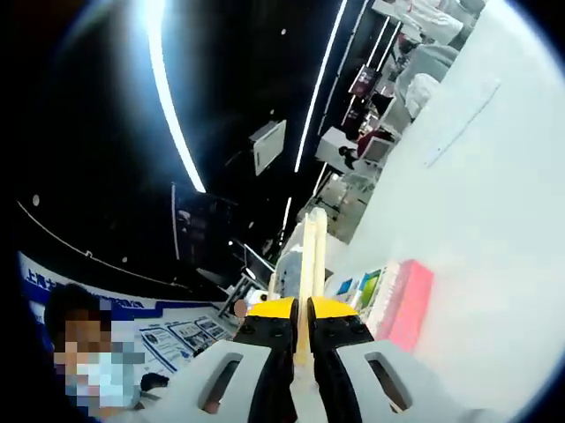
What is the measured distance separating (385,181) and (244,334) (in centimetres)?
67.0

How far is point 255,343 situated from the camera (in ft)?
0.215

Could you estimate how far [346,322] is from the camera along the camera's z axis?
7.6 centimetres

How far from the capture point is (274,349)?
63mm

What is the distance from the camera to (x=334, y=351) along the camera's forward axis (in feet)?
0.197

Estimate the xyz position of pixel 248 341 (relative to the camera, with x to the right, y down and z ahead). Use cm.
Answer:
(-2.2, 5.6, 6.7)

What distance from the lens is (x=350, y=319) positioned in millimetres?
78

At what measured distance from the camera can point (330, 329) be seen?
0.073 metres

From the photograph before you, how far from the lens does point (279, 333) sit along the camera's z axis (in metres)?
0.071

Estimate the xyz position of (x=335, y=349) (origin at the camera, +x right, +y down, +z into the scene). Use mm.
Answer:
(15, 55, 61)

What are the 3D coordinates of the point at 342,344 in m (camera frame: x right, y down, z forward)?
(0.019, 0.055, 0.064)

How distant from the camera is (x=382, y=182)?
2.192 ft

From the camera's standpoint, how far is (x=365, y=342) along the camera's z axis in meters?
0.064
